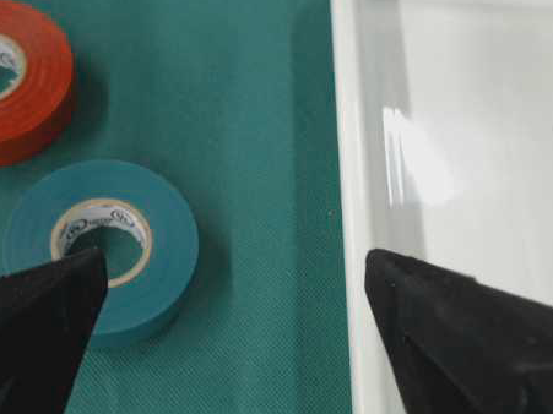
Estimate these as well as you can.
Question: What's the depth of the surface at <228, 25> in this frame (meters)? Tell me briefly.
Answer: Relative to the camera, the surface at <228, 25> sits at a depth of 0.363 meters.

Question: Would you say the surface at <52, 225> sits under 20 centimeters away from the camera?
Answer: nope

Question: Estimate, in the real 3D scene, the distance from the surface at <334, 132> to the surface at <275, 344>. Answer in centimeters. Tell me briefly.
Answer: Straight-line distance, the surface at <334, 132> to the surface at <275, 344>: 9.8 centimeters.

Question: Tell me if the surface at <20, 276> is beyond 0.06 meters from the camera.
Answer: yep

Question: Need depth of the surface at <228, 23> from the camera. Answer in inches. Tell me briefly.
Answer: Relative to the camera, the surface at <228, 23> sits at a depth of 14.3 inches.

